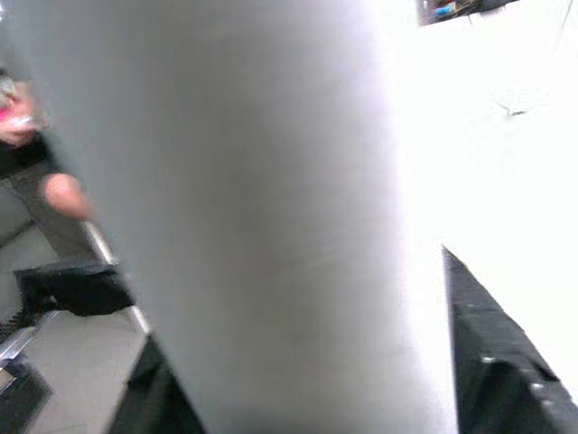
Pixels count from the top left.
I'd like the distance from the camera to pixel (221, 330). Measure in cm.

approx. 6.1 cm

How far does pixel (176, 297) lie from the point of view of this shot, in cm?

approx. 6.1 cm

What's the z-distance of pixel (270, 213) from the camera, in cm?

approx. 5.5 cm

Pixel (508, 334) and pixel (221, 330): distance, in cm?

approx. 4.9 cm

